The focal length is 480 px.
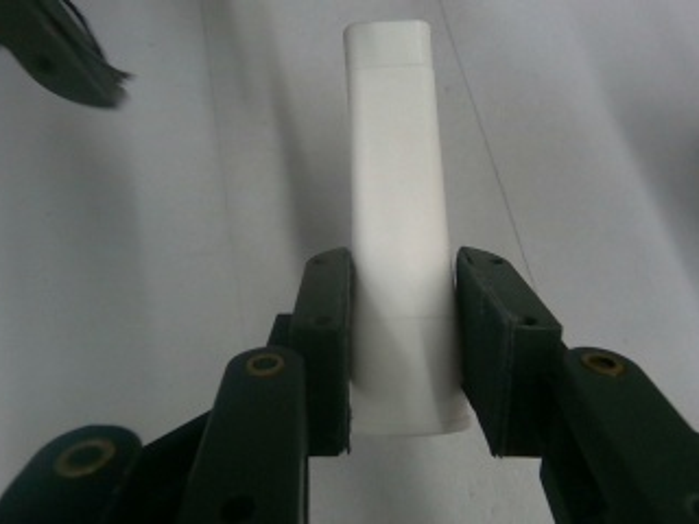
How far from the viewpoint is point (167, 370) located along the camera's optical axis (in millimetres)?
136

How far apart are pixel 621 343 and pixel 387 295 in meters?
0.103

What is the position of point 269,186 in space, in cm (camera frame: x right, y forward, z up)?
(-2.6, 15.4, 2.4)

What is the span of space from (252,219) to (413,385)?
3.56 inches

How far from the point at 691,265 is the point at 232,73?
0.170 m

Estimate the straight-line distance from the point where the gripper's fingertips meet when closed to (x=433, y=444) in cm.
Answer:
5.1

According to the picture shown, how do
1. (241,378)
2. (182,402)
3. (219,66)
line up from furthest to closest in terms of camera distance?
(219,66), (182,402), (241,378)

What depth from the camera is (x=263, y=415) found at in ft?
0.184

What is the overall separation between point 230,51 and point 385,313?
0.133 m

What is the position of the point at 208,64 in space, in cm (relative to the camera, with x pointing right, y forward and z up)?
(-5.0, 16.8, 7.0)

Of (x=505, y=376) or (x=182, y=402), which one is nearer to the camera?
(x=505, y=376)

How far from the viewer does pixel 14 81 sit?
0.162 meters

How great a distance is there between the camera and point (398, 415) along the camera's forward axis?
78 millimetres

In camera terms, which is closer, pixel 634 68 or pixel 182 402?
pixel 182 402

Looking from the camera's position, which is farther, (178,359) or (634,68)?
(634,68)

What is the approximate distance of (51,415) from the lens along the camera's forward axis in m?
0.131

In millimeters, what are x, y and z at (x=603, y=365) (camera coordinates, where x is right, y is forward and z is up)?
(36, 65, -15)

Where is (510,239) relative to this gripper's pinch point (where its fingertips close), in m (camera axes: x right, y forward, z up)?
(0.041, 0.041, 0.014)

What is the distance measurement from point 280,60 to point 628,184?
5.14 inches

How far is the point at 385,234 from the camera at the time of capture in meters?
0.082

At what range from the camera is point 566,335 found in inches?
5.69

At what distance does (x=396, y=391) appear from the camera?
7.8 centimetres

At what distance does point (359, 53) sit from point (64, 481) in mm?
83

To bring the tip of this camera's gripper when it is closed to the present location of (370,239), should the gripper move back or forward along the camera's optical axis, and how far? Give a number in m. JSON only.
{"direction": "back", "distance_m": 0.029}

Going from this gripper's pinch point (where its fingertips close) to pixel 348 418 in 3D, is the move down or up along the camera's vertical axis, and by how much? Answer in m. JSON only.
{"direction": "down", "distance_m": 0.017}

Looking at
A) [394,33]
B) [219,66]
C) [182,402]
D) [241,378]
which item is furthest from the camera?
[219,66]

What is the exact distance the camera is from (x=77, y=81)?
8.6cm
